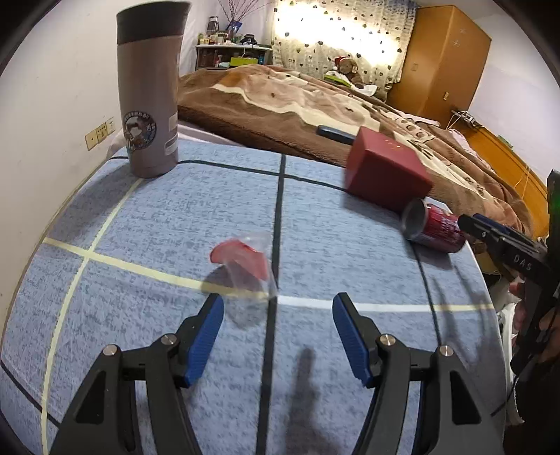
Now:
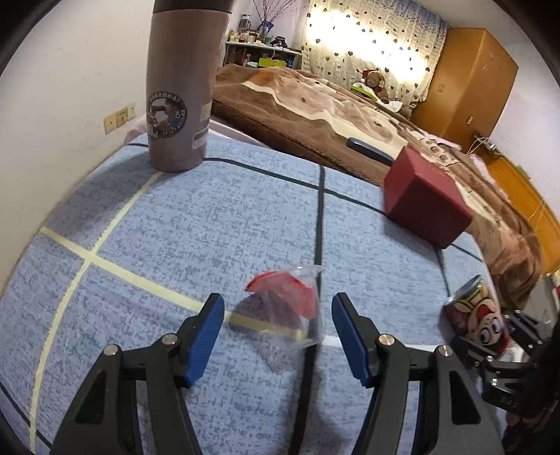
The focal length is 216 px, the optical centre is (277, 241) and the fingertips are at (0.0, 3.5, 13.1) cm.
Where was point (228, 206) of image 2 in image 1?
[198, 199]
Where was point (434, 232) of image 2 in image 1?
[397, 202]
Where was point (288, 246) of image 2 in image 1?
[250, 225]
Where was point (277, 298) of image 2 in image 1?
[235, 264]
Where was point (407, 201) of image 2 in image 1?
[363, 175]
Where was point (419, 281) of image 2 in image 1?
[381, 246]
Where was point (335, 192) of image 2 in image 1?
[295, 176]
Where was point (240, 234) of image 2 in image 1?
[209, 220]
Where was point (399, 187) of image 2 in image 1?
[355, 164]
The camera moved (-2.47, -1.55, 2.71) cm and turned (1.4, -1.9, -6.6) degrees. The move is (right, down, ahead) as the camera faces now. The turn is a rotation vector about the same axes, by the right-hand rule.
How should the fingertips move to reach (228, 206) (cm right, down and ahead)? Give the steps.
Match in image 1: (198, 199)
Lens distortion: too large to triangulate
Estimated depth ≈ 17.5 cm
Right of the camera = (x − centre x) × depth / focal length = (228 − 277) × 17.5 / 216 = -4.0 cm
Down from the camera = (y − centre y) × depth / focal length = (206 − 241) × 17.5 / 216 = -2.8 cm
From the fingertips = (right, down, depth) − fingertips = (-4.0, -2.8, 17.5) − (0.0, 3.5, 13.1) = (-4.0, -6.3, 4.4) cm
Between the fingers? no
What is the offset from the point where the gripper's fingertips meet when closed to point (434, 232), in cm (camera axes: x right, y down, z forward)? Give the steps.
Match in image 1: (397, 202)
Lens distortion: too large to triangulate
Estimated depth ≈ 20.3 cm
Right of the camera ≈ 18.3 cm
Down from the camera ≈ -1.1 cm
From the fingertips = (right, down, depth) − fingertips = (18.3, -1.1, 20.3) − (0.0, 3.5, 13.1) = (18.3, -4.6, 7.2) cm
Between the fingers? no
